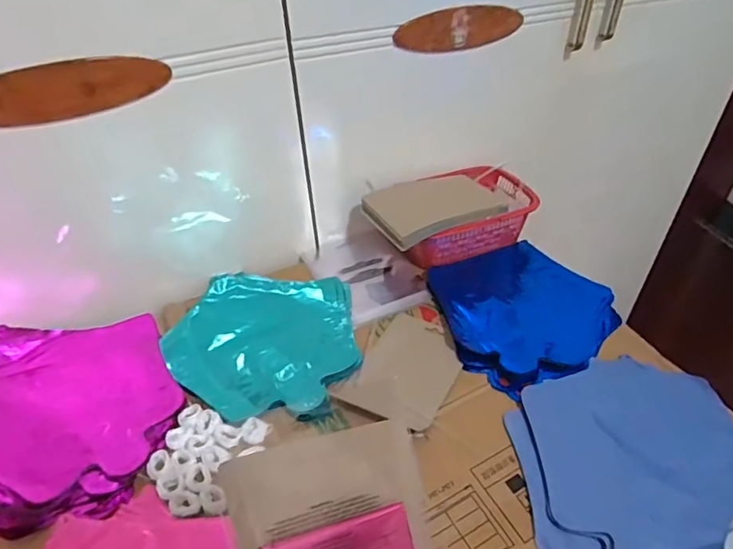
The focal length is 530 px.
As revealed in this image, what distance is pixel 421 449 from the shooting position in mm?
540

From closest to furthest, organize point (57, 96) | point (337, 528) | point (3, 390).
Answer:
point (337, 528) → point (57, 96) → point (3, 390)

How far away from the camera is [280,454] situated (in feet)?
1.109

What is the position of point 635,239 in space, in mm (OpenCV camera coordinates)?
(720, -88, 1336)

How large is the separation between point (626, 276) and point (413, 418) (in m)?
1.067

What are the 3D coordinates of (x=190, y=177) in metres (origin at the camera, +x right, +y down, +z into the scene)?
(-0.209, -0.113, 0.701)

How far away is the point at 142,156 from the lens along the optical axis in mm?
663

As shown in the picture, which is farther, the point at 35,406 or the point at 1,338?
the point at 1,338

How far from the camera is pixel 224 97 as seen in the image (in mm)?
670

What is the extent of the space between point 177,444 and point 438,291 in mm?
371

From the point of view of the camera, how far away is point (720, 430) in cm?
54.8

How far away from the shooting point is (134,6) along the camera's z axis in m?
0.670

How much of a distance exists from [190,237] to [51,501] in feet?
1.134

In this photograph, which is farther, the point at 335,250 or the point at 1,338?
the point at 335,250

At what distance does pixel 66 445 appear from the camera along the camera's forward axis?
0.566m

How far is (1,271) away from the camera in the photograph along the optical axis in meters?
0.627

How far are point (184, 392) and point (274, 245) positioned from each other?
266 millimetres

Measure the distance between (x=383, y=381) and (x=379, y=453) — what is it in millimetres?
272

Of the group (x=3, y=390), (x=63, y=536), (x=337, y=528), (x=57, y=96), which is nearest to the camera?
(x=337, y=528)

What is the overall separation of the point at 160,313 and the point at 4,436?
0.220 meters

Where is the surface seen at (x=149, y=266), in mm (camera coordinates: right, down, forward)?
(-269, -4, 717)

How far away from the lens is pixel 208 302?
2.365ft
